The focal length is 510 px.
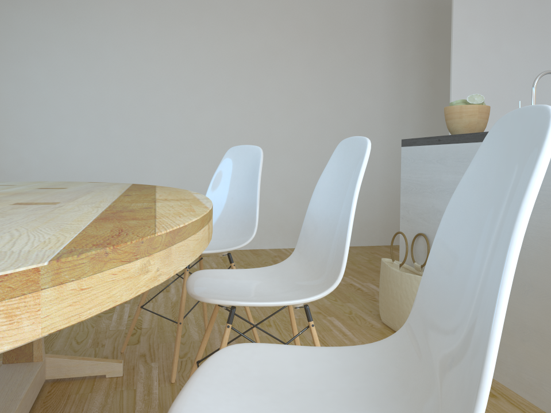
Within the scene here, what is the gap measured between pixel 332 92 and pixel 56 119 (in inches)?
99.5

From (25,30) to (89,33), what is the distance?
1.69 feet

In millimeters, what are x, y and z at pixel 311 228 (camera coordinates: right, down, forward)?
(115, 70, 1651)

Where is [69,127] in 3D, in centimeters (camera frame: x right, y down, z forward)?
(-178, -69, 437)

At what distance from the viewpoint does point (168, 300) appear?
3.05m

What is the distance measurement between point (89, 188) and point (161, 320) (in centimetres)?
112

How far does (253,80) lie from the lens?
4.69 metres

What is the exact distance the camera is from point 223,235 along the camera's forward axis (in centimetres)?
231

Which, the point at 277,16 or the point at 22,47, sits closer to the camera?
the point at 22,47

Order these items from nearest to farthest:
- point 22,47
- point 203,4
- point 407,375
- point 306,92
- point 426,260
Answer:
point 407,375
point 426,260
point 22,47
point 203,4
point 306,92

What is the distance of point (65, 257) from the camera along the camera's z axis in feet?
1.61

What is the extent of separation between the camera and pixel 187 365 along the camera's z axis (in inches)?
82.2

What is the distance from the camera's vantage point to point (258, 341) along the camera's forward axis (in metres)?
2.21

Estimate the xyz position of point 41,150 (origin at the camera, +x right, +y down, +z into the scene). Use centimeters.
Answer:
(-200, -48, 433)

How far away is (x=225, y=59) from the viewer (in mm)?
4620

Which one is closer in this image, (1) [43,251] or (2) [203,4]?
(1) [43,251]

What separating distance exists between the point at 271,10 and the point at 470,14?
72.2 inches

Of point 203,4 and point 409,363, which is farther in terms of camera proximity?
point 203,4

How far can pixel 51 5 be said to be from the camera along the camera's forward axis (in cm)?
425

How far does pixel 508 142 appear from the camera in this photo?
735 mm

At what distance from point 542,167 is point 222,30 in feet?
14.4

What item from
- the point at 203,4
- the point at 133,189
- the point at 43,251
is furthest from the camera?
the point at 203,4

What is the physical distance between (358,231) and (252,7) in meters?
2.37
